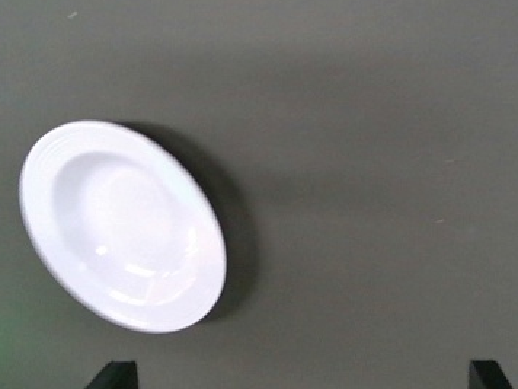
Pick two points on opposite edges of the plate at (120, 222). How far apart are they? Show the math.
Physical size ≈ 21.8 cm
Opposite edges: (37, 141), (207, 311)
Size in pixels = sqrt((207 - 37)^2 + (311 - 141)^2) = 240 px
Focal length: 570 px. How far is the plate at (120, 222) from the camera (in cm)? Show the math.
Distance from the camera = focal length * physical size / size in pixels = 570 * 21.8 / 240 = 51.8 cm
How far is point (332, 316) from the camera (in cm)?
52.5
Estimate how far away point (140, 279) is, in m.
0.565
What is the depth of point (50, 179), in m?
0.529
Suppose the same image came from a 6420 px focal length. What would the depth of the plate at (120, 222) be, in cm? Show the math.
Distance from the camera = focal length * physical size / size in pixels = 6420 * 21.8 / 240 = 583.1 cm
